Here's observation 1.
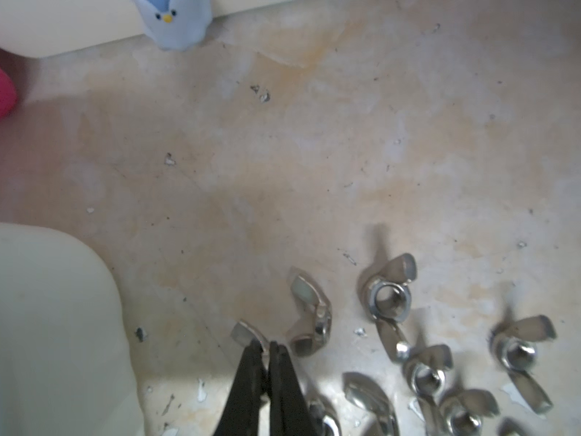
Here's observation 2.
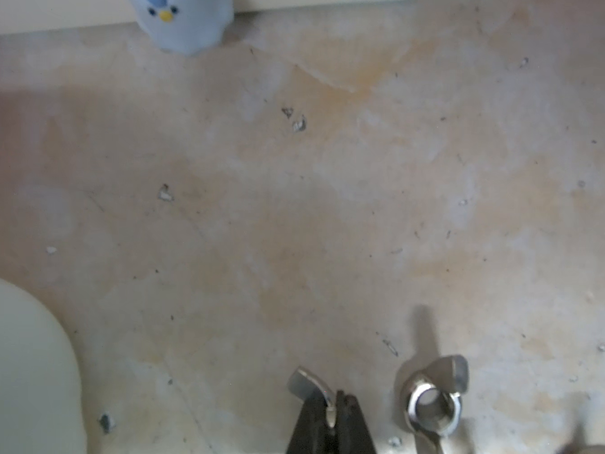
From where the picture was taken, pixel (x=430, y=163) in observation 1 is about 118 millimetres away.
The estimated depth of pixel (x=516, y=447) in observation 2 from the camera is 95 millimetres.
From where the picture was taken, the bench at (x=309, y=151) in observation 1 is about 117 millimetres away.
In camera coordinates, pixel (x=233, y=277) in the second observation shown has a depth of 112 millimetres.
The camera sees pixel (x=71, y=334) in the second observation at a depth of 118 millimetres.
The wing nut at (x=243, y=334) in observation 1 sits 112 millimetres from the camera.
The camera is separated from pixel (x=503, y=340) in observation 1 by 113 millimetres.
